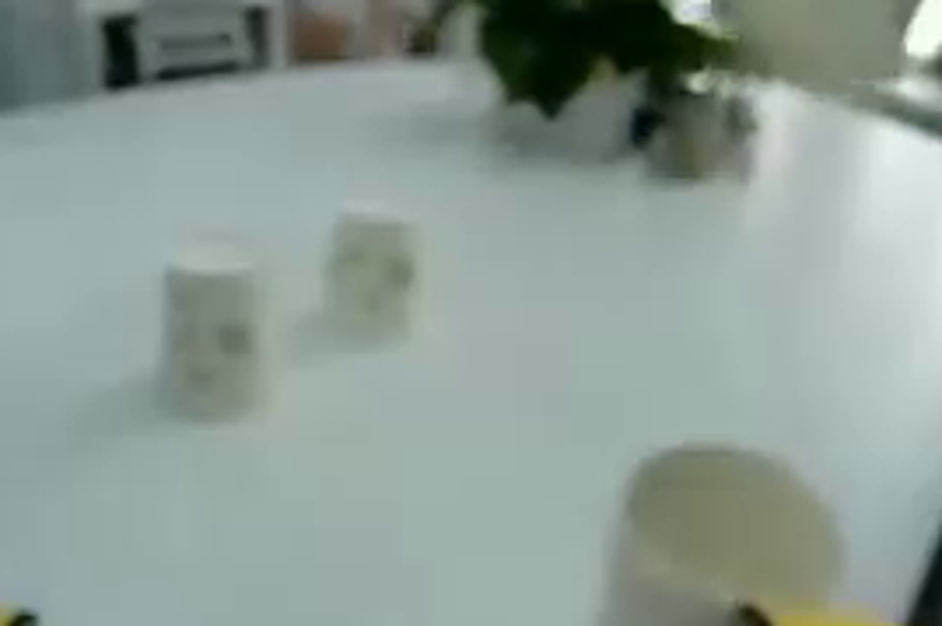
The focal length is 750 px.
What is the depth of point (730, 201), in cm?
79.6
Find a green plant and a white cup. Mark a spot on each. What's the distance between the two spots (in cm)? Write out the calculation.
Green plant: at (576, 15), depth ≈ 78.4 cm
White cup: at (215, 299), depth ≈ 36.9 cm
Difference in the image plane ≈ 44.9 cm
Depth difference = 78.4 − 36.9 = 41.5 cm
Distance = √(difference in the image plane² + depth difference²) = √(44.9² + 41.5²) = 61.1 cm
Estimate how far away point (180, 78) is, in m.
2.861
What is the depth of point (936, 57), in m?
3.169
